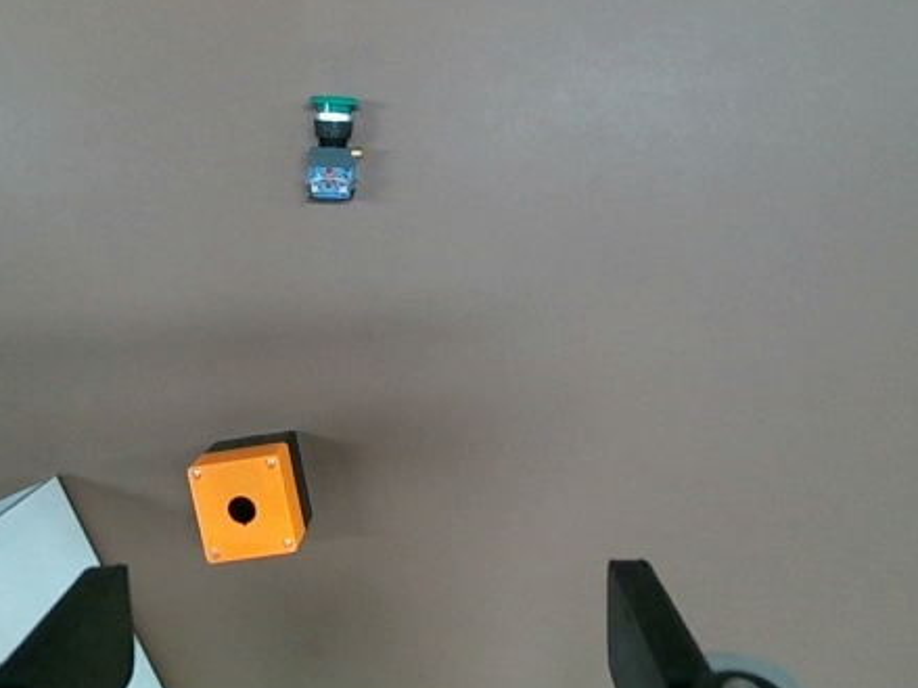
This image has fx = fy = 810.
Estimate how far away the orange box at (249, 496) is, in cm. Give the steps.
Physical span: about 9.1 cm
Endpoints: (238, 441), (262, 558)
Span in pixels = sqrt((262 - 238)^2 + (558 - 441)^2) = 119 px
Depth = focal length * physical span / span in pixels = 810 * 9.1 / 119 = 61.9 cm
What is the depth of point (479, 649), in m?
0.68
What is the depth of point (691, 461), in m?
0.65
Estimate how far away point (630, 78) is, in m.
0.62
